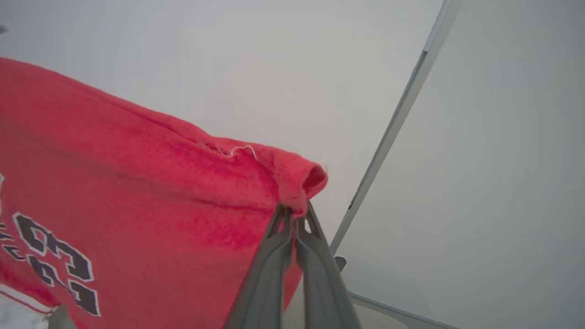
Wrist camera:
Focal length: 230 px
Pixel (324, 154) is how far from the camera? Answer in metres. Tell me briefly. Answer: Pixel (324, 154) is at a depth of 0.483m.
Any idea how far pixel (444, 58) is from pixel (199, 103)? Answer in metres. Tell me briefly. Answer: A string stretched from pixel (444, 58) to pixel (199, 103) would measure 0.461m.
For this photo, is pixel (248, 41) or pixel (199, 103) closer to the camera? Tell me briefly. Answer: Between pixel (248, 41) and pixel (199, 103), the one more in the foreground is pixel (248, 41).
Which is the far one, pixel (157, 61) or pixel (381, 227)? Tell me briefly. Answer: Between pixel (157, 61) and pixel (381, 227), the object deeper in the scene is pixel (381, 227).
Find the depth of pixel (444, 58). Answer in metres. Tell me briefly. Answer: The camera sees pixel (444, 58) at a depth of 0.378m.
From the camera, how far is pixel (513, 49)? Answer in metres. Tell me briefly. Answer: From the viewpoint of this photo, pixel (513, 49) is 0.359m away.
